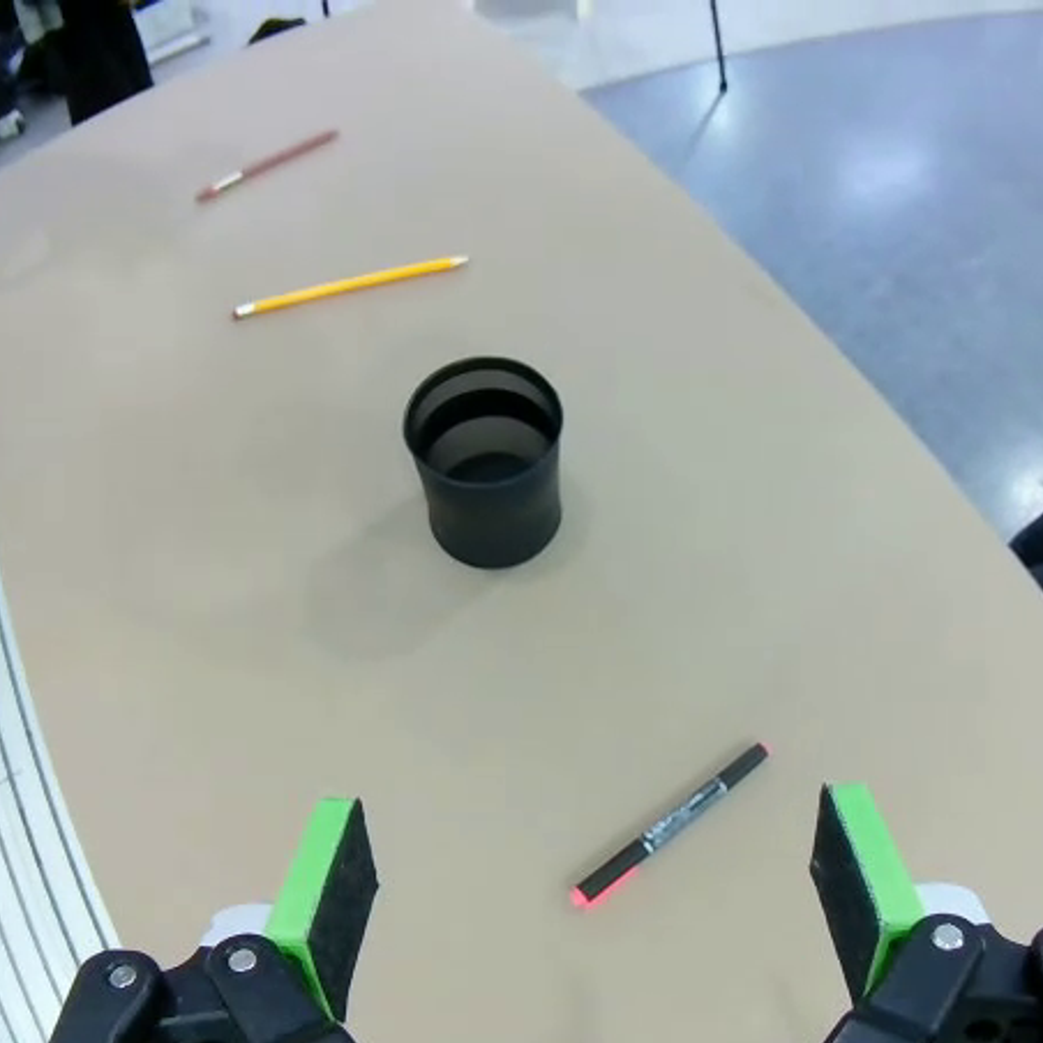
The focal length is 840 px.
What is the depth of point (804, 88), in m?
2.282
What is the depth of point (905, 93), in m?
2.318
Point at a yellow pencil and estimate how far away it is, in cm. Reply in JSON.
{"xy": [437, 264], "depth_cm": 59.2}
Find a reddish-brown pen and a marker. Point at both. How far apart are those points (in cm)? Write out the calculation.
Reddish-brown pen: pixel (222, 185), depth ~ 64.1 cm
Marker: pixel (603, 882), depth ~ 41.6 cm
Offset across the image ~ 60.4 cm
Depth offset = 64.1 - 41.6 = 22.5 cm
Distance = sqrt(offset across the image**2 + depth offset**2) = sqrt(60.4**2 + 22.5**2) = 64.5 cm
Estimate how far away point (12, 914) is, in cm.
51.3
